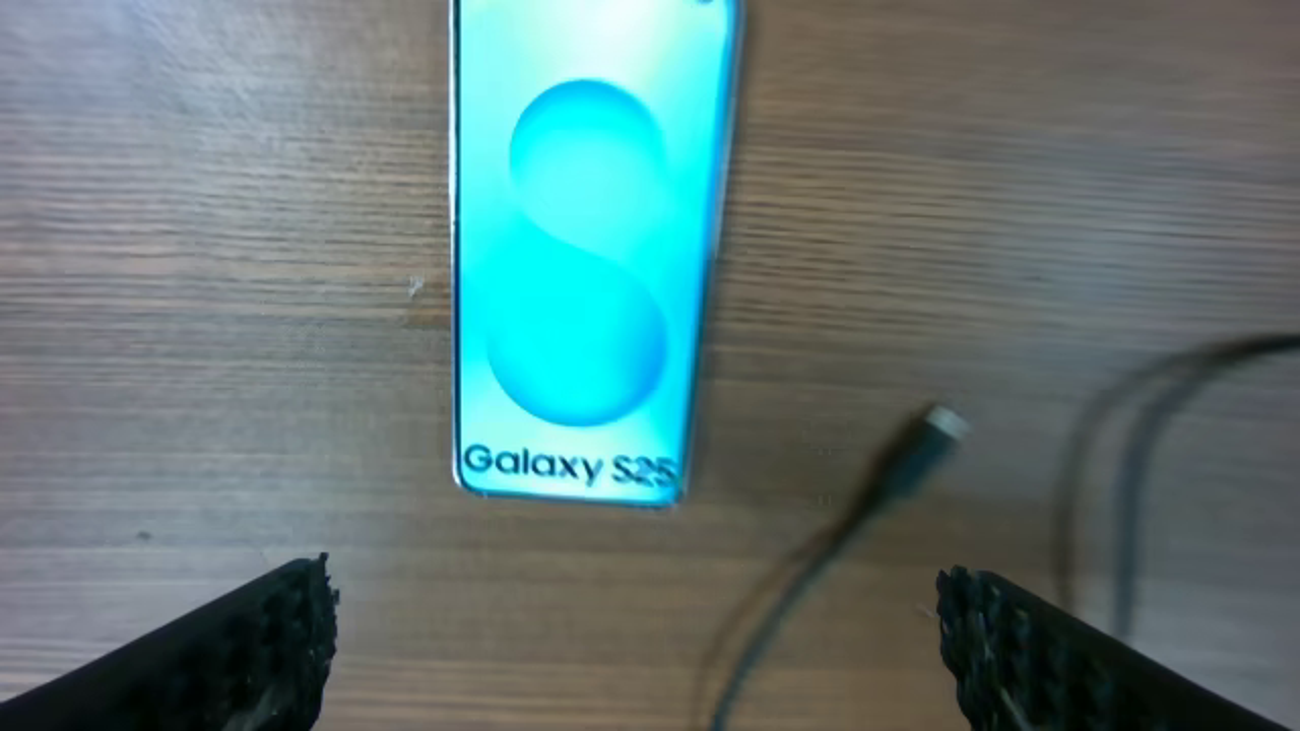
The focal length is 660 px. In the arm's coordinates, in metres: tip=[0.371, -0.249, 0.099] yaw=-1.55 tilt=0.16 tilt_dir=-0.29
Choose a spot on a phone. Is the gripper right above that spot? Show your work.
Phone: pixel (594, 80)
Where the gripper would land: (630, 377)
Offset right in the picture ≈ -0.010 m
Offset up in the picture ≈ 0.081 m
Picture right, in the arm's axes = (cos(yaw), sin(yaw)) = (cos(-1.55), sin(-1.55)) = (0.021, -1.000)
Picture up, in the arm's axes = (-sin(yaw), cos(yaw)) = (1.000, 0.021)
Move = offset right * picture right + offset up * picture up = -0.010 * (0.021, -1.000) + 0.081 * (1.000, 0.021) = (0.081, 0.012) m
New position = tip + move = (0.371, -0.249) + (0.081, 0.012) = (0.452, -0.237) m
Length of the move = sqrt(0.081^2 + 0.012^2) = 0.082 m
Lined up (within 0.02 m)? 0.082 >= 0.02, so no
